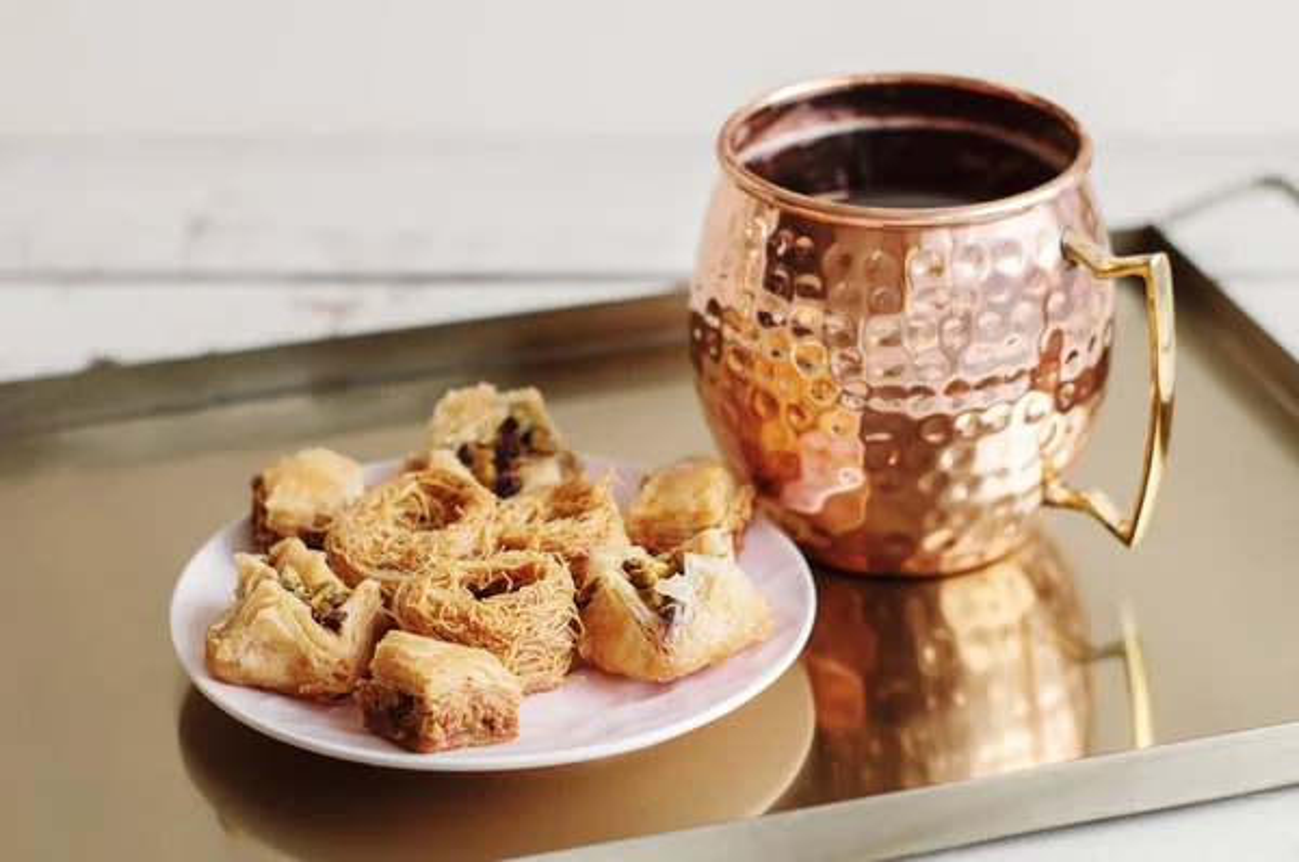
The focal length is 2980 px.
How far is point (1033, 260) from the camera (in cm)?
68.8
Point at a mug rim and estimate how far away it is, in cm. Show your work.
Location: (877, 211)
Edge pixels: (717, 150), (1090, 159)
Apparent size = √((1090 - 717)² + (159 - 150)²) = 373 px
Physical size ≈ 8.6 cm
Depth = focal length × physical size / apparent size = 2980 × 8.6 / 373 = 68.7 cm
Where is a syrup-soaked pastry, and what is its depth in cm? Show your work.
Location: (670, 609)
Edge pixels: (581, 622), (765, 598)
Apparent size = √((765 - 581)² + (622 - 598)²) = 186 px
Physical size ≈ 4.2 cm
Depth = focal length × physical size / apparent size = 2980 × 4.2 / 186 = 67.3 cm
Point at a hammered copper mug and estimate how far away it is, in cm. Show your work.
Location: (916, 317)
Edge pixels: (843, 79), (981, 564)
Apparent size = √((981 - 843)² + (564 - 79)²) = 504 px
Physical size ≈ 11.9 cm
Depth = focal length × physical size / apparent size = 2980 × 11.9 / 504 = 70.4 cm
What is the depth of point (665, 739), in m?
0.660
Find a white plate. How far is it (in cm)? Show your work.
Location: (548, 713)
Edge pixels: (189, 674), (795, 657)
Apparent size = √((795 - 189)² + (674 - 657)²) = 606 px
Physical size ≈ 13.6 cm
Depth = focal length × physical size / apparent size = 2980 × 13.6 / 606 = 66.9 cm
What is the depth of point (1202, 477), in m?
0.791
